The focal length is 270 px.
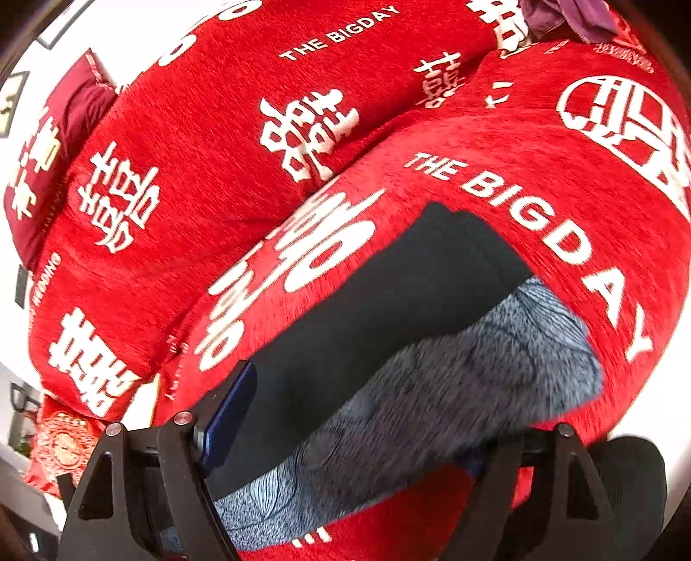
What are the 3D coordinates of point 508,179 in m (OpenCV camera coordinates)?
(0.151, -0.100, 0.184)

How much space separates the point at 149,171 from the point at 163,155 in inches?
1.68

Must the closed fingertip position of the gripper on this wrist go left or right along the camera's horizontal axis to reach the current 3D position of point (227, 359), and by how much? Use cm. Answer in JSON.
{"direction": "left", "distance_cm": 14.2}

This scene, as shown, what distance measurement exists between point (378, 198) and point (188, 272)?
0.371 m

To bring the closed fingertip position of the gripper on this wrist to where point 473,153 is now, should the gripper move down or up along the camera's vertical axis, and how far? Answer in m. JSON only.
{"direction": "up", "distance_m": 0.186}

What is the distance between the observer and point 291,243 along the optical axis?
1.235 feet

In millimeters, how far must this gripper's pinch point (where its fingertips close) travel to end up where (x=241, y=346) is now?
212

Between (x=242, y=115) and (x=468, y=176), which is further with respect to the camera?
(x=242, y=115)

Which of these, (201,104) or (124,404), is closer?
(201,104)

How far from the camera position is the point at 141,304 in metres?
0.454

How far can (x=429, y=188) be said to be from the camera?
0.789 ft

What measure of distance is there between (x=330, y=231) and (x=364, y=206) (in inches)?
2.02

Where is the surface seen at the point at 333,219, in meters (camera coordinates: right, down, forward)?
(-0.006, -0.092, 0.329)

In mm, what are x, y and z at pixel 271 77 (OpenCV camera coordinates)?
(-117, -374, 336)

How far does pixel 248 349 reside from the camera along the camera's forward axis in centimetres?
28.6

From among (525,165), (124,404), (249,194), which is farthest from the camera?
(124,404)

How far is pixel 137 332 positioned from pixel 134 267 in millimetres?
162

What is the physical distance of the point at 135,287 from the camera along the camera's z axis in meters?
0.439

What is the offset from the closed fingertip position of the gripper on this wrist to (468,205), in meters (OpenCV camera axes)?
(0.109, -0.110, 0.067)

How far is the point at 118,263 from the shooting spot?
420 mm

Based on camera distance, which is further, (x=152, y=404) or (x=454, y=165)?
(x=152, y=404)

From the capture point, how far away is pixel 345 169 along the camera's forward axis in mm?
424

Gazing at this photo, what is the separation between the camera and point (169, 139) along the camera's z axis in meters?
0.360

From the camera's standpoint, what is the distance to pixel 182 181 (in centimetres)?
38.7

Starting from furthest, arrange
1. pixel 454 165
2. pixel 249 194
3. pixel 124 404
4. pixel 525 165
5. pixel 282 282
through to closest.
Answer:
pixel 124 404 → pixel 249 194 → pixel 282 282 → pixel 454 165 → pixel 525 165

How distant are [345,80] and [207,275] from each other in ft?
1.431

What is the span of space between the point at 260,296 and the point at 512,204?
308mm
